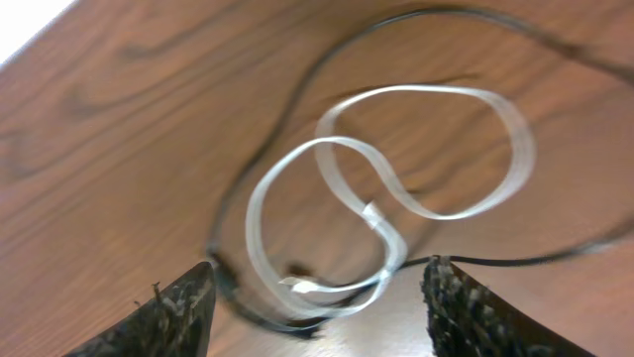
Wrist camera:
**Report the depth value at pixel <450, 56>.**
about 26.2 centimetres

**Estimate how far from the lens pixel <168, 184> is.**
about 29.8 centimetres

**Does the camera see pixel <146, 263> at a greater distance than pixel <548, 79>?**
yes

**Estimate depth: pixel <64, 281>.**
about 31.6 centimetres

